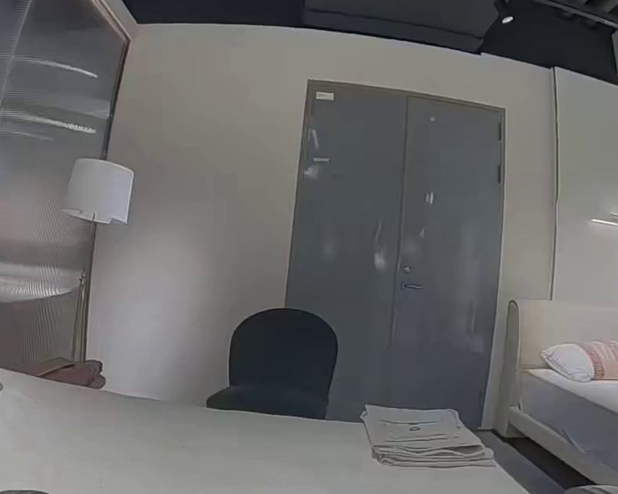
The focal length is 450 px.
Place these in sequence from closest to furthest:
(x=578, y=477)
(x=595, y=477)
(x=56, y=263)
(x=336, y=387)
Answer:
1. (x=595, y=477)
2. (x=578, y=477)
3. (x=56, y=263)
4. (x=336, y=387)

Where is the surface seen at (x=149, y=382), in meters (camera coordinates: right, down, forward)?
(-1.059, 0.884, 2.757)

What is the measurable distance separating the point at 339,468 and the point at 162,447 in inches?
16.25

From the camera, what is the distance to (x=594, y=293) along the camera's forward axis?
2.875m

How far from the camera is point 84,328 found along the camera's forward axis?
2711 mm

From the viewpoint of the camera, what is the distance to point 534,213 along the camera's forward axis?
9.706 ft

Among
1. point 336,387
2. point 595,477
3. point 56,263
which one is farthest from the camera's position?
point 336,387

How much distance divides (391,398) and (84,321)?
6.977 ft

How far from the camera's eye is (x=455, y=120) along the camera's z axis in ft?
9.871

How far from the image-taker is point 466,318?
9.514 feet

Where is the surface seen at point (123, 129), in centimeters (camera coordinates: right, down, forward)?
(-130.6, -84.7, 294.5)

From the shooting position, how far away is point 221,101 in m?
2.980

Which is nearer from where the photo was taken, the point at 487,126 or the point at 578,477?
the point at 578,477

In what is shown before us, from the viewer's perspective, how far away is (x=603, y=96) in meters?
3.029

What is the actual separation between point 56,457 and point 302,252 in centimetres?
222.8

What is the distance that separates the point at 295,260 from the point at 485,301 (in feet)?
4.347

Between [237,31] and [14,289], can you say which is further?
[237,31]

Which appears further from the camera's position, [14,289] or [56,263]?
[56,263]

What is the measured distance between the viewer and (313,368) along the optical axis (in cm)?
191.0

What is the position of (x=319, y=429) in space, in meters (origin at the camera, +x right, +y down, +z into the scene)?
(0.028, 0.514, 1.195)

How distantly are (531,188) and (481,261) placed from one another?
26.70 inches

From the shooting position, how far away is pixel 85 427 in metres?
0.967

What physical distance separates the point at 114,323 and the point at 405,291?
1.947 metres
